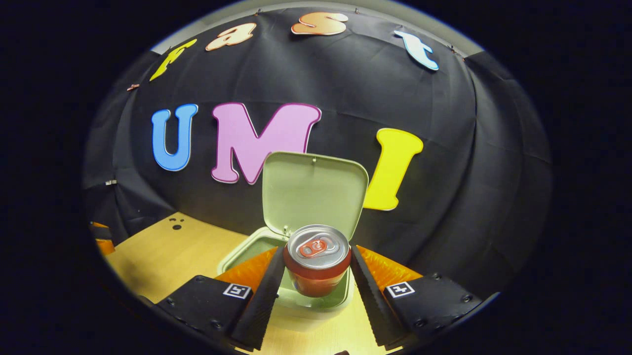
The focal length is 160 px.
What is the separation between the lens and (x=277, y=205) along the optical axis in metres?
0.314

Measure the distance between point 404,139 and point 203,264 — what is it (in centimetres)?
83.6

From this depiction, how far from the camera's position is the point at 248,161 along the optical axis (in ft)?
1.486

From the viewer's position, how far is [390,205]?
0.494 m

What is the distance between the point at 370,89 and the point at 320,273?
479 mm

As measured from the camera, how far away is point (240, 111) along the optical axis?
0.389m

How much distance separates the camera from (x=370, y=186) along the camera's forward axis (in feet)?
1.533

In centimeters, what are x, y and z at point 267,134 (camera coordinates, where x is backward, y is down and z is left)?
(-41.8, -15.3, 14.0)

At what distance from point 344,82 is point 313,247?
45.2cm

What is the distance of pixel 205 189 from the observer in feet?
1.675

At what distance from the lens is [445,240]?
0.440 metres

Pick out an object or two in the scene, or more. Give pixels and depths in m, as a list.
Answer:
- open bin (247, 254): 0.260 m
- can (317, 266): 0.104 m

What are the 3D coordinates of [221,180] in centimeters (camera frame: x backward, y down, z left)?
(-48.7, -0.8, 33.4)

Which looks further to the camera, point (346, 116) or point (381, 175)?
point (381, 175)

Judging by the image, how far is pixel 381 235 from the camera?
0.559 m

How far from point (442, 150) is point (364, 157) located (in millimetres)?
296

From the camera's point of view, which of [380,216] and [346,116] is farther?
[380,216]

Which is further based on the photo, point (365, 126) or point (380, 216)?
point (380, 216)
